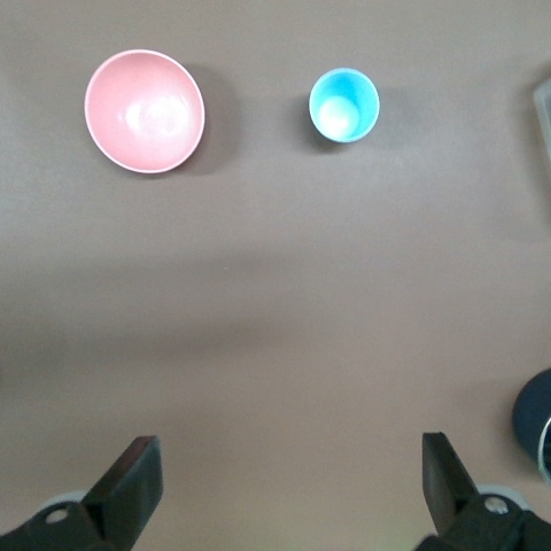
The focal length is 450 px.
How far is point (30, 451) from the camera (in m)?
0.631
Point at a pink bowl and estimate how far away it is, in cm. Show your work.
Location: (145, 111)
Opposite edges: (145, 49), (145, 172)
Span in the image = 172 - 49 = 123 px
Physical span ≈ 13.6 cm
Depth = focal length · physical span / span in the image = 450 · 13.6 / 123 = 49.8 cm
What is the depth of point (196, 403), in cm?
62.6
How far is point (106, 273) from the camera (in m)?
0.587
